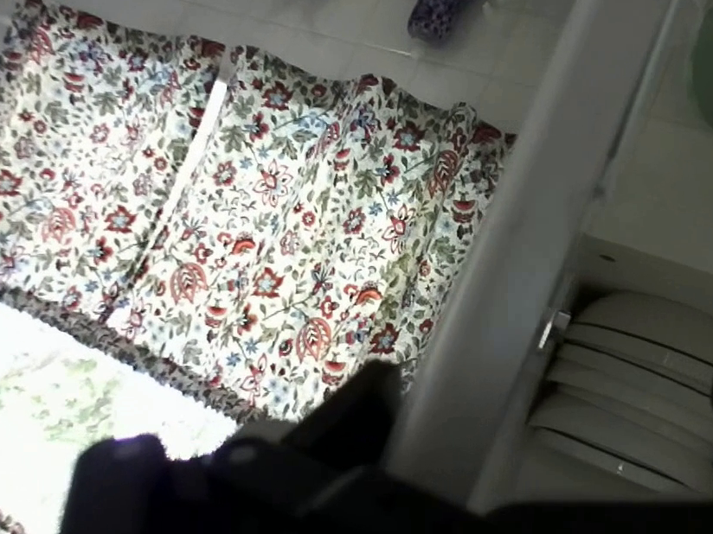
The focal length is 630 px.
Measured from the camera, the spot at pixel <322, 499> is 96 mm away.
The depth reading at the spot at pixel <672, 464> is 577 mm.
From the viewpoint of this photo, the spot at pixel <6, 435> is 1116 mm away.
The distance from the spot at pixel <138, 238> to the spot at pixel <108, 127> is 243 mm.
